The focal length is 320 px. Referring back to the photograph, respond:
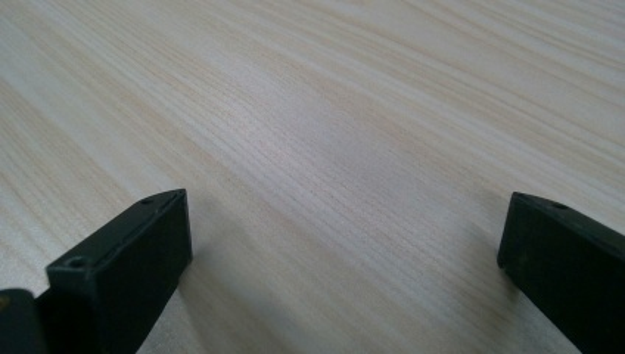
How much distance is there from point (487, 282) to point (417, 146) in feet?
0.160

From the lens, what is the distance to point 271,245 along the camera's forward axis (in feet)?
0.324

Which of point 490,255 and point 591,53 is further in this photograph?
point 591,53

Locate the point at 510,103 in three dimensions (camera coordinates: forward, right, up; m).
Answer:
(0.124, 0.077, 0.028)

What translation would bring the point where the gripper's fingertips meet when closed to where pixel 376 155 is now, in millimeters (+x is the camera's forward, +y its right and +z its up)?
(1, 14, 14)

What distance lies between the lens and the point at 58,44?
139 millimetres

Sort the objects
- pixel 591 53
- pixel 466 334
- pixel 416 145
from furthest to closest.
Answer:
1. pixel 591 53
2. pixel 416 145
3. pixel 466 334

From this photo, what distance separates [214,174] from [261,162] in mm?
17

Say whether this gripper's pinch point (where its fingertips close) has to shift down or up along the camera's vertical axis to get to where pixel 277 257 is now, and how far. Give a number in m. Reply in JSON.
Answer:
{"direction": "down", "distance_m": 0.018}

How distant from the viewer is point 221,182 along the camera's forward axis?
0.109m

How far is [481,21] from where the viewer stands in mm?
145

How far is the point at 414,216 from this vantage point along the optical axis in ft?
0.337

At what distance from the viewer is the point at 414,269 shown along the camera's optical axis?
95 mm

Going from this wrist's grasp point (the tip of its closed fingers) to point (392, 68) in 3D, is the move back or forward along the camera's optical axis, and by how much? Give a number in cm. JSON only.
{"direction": "forward", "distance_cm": 2.0}

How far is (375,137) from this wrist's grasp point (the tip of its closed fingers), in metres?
0.025

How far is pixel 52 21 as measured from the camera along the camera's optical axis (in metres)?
0.146

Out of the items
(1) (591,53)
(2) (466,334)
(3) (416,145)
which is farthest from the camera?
(1) (591,53)

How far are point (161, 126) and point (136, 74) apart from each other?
3.0 centimetres

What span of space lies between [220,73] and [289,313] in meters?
0.096

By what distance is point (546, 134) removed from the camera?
117 millimetres

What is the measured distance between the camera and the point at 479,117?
0.121 meters

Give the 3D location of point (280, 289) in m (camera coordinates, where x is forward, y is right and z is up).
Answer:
(0.093, -0.009, -0.033)

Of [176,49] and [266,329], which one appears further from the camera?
[176,49]

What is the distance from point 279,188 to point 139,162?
51 millimetres

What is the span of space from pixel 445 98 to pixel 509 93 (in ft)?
0.085

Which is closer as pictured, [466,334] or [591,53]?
[466,334]

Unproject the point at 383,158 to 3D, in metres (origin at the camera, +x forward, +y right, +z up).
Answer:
(0.113, 0.025, 0.006)
